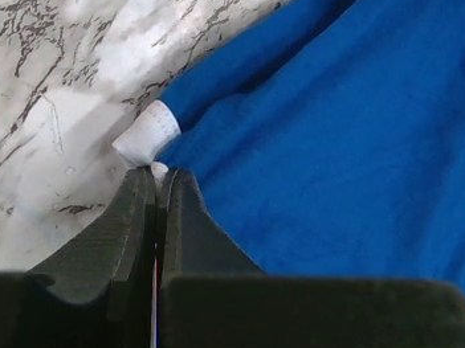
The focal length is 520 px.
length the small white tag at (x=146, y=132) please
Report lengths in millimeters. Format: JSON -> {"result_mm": 20}
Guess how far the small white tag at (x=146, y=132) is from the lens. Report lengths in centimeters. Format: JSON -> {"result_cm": 15.2}
